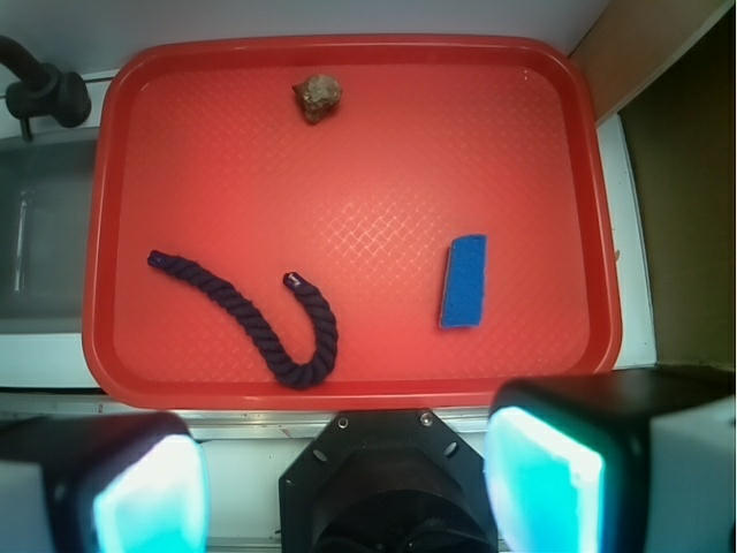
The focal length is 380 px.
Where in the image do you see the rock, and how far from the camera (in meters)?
(319,98), 0.292 meters

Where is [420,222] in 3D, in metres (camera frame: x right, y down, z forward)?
(0.057, -0.048, 0.305)

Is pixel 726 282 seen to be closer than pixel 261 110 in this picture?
Yes

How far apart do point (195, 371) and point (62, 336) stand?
0.118 m

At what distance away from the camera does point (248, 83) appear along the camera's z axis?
319 millimetres

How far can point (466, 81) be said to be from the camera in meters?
0.321

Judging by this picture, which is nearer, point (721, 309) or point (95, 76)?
point (721, 309)

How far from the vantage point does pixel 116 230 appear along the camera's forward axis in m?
0.299

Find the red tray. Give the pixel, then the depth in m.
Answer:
[344, 346], 0.289 m

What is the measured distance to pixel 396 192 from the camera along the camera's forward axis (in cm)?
30.8

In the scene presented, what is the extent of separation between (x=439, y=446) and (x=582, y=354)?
137 millimetres

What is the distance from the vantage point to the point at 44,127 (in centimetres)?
31.3

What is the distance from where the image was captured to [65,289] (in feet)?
0.978

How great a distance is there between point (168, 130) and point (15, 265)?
0.174 m

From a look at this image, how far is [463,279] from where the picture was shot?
0.902 feet

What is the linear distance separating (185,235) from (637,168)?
0.387 meters

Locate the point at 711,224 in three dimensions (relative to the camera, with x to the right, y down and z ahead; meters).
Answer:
(0.257, -0.041, 0.245)

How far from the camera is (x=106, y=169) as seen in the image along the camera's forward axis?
29.6cm
